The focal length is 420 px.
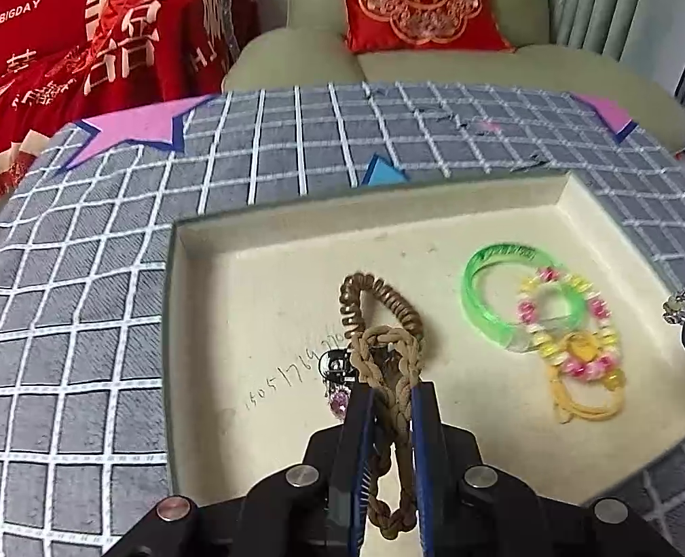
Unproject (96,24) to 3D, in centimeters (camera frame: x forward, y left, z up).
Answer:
(99.1, 82.1, 80.6)

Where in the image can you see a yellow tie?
(574,409)

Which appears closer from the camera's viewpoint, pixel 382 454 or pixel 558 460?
pixel 382 454

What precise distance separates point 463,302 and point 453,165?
0.157 metres

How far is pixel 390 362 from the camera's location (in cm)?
12.9

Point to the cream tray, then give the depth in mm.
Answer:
(268, 313), 233 mm

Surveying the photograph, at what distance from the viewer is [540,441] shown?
0.179m

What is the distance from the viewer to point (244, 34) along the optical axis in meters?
1.163

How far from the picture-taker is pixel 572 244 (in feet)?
0.904

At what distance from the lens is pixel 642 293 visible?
0.229 m

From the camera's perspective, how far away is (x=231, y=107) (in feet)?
1.366

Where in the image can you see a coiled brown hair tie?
(383, 293)

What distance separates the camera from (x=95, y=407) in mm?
194

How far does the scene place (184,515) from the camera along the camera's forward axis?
64 millimetres

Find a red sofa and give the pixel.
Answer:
(17, 28)

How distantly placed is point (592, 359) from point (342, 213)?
0.174 metres

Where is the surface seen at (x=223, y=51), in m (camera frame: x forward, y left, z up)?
(0.748, 0.257, 0.462)

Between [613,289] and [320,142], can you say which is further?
[320,142]

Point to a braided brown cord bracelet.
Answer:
(370, 361)

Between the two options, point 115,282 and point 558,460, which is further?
point 115,282

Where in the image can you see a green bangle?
[482, 293]

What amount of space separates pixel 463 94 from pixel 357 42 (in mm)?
543

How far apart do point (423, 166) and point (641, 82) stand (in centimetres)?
79.0
